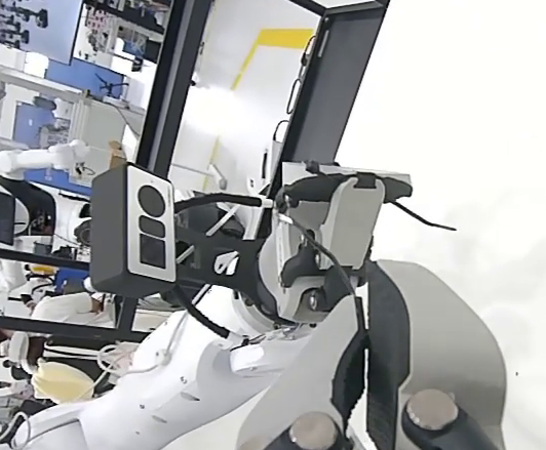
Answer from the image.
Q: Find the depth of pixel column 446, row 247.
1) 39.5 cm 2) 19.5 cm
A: 1
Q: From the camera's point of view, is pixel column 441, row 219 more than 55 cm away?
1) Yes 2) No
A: 2
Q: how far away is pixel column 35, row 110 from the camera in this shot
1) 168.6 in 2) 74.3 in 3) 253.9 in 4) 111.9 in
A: 1
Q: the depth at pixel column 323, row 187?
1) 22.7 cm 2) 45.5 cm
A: 1
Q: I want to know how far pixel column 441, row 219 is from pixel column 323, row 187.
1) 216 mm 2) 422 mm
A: 1
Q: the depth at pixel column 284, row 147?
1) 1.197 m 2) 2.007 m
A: 1
